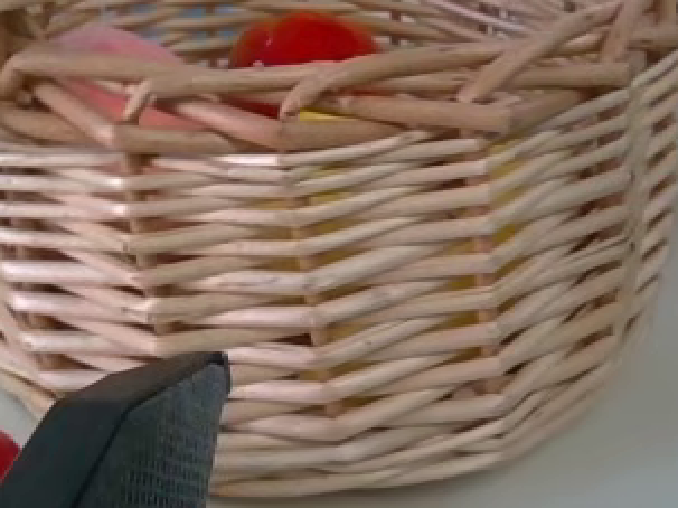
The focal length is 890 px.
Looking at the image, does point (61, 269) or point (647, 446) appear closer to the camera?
point (61, 269)

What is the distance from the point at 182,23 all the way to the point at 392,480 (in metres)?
0.185

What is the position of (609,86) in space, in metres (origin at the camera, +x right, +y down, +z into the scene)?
(0.054, -0.034, 0.175)

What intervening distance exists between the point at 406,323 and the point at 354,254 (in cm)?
2.0

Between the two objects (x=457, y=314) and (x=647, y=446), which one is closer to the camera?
(x=457, y=314)

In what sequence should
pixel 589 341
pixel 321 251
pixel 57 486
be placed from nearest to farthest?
pixel 57 486 → pixel 321 251 → pixel 589 341

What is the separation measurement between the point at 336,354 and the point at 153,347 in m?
0.037

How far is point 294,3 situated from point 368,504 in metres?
0.193

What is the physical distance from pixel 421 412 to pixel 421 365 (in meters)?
0.013

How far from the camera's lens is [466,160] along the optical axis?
0.168 metres

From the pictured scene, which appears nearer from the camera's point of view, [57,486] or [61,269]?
[57,486]

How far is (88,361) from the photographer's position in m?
0.197

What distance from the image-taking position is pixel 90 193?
0.173 m

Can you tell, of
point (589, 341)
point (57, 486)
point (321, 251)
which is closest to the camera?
point (57, 486)

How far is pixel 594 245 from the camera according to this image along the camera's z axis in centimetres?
19.6

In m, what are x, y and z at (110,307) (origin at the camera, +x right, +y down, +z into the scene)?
(-0.045, 0.011, 0.184)

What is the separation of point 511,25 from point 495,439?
0.159 meters

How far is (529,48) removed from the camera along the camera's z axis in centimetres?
17.0

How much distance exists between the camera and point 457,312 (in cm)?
18.3

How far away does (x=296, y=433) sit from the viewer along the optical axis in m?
0.190

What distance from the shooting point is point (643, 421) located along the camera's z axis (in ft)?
0.754

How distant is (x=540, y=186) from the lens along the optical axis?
180 millimetres

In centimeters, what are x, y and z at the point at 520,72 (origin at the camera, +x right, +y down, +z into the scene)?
(3.5, -3.5, 16.8)
